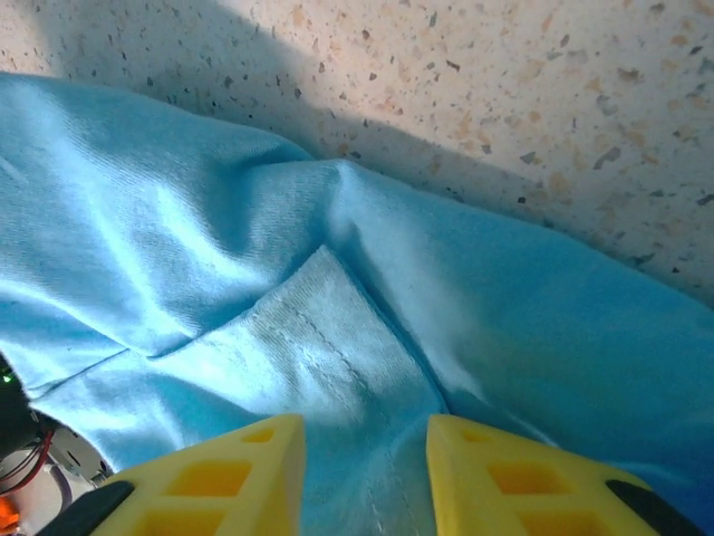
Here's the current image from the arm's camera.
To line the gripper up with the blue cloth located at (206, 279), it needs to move 0.037 m to the left.
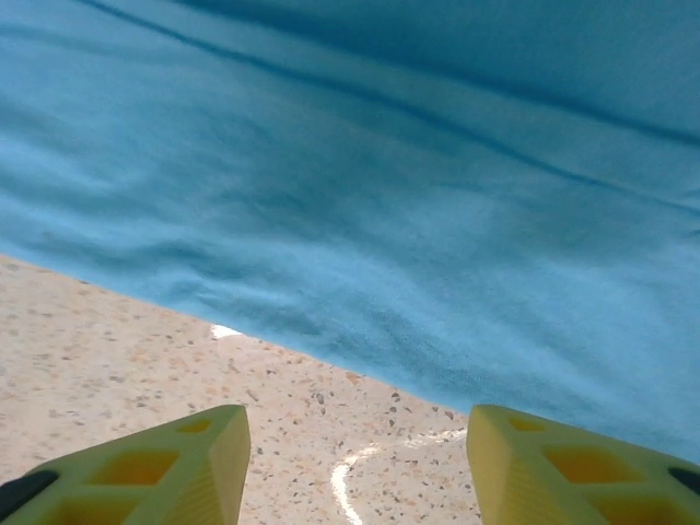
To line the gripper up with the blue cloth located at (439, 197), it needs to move 0.023 m to the right.
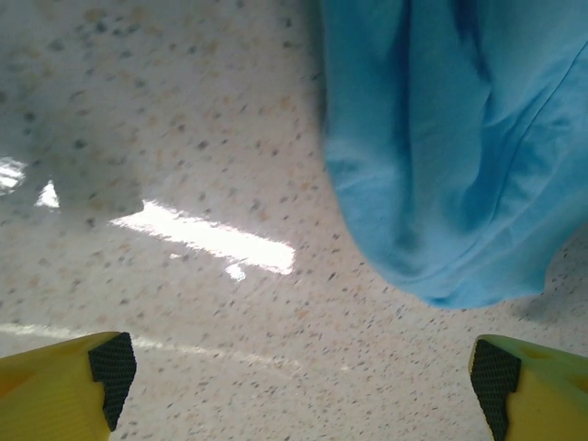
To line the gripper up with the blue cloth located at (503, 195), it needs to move 0.079 m to the right.
